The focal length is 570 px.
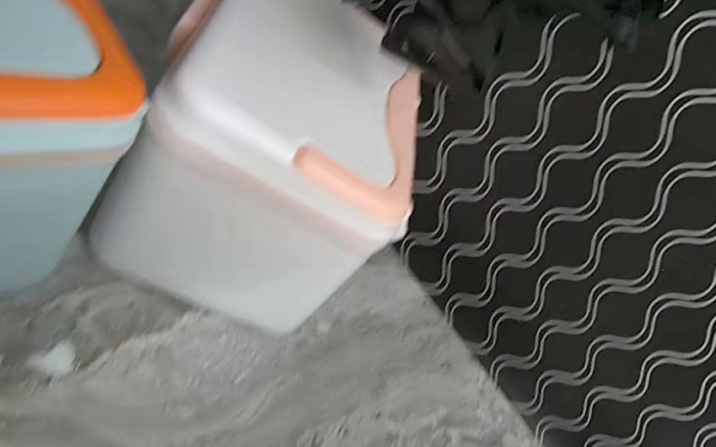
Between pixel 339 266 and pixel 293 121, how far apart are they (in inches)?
3.75

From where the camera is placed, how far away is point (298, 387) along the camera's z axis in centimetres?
44.6

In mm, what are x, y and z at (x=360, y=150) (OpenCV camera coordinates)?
(5, -44, 379)

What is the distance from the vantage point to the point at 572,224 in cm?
51.0

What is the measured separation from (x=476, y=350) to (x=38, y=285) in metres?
0.400

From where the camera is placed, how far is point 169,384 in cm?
40.1

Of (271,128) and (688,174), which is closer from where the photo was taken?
(271,128)

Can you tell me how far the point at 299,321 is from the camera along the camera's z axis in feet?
1.482

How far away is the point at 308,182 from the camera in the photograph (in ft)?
1.154

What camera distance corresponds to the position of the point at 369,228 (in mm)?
369

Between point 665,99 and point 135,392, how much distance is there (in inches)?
16.84

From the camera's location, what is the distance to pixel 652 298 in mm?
475

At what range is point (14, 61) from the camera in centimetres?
27.7

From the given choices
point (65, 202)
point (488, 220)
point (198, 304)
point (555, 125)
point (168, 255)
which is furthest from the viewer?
point (488, 220)

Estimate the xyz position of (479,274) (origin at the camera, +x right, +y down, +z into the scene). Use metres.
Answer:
(0.131, 0.051, 0.597)

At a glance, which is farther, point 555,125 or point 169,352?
point 555,125

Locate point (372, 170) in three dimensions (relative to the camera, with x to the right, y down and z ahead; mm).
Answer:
(13, -31, 374)

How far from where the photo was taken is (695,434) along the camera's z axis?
0.481m

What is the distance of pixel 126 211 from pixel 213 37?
4.38 inches

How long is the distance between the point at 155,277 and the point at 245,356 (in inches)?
3.02

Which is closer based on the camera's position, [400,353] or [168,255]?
[168,255]

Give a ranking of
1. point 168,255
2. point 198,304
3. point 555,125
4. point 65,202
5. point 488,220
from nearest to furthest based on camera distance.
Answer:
point 65,202, point 168,255, point 198,304, point 555,125, point 488,220

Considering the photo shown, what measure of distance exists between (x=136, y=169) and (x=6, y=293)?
10.3 cm
